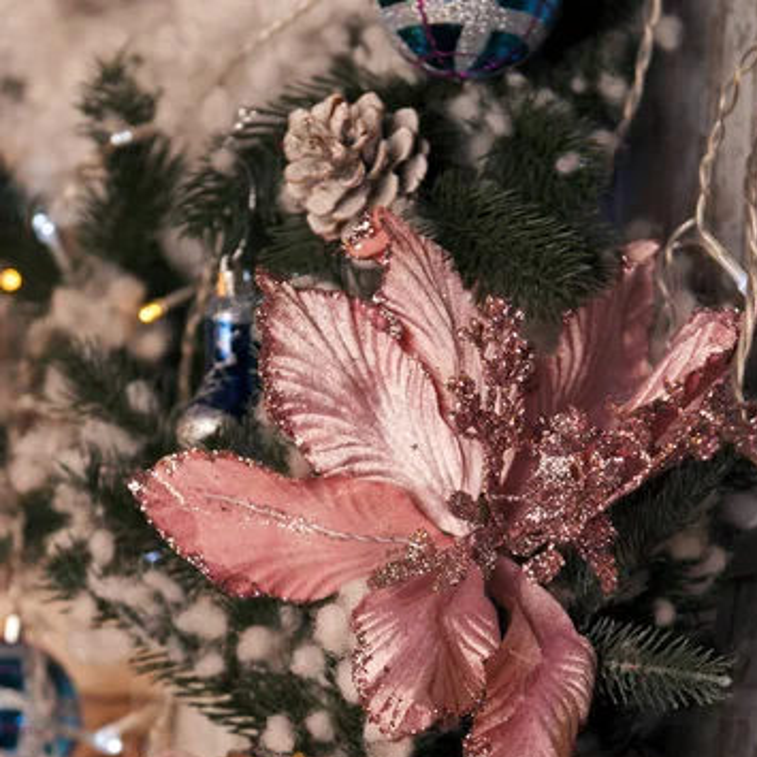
- How wide do my fingers need to spread to hold the pine cone at (350, 160)? No need to be exact.
- roughly 2 inches
- Give an estimate of the distance between the pine cone at (350, 160) and the blue christmas ornament at (222, 363). No need to be exact.
- roughly 4 inches
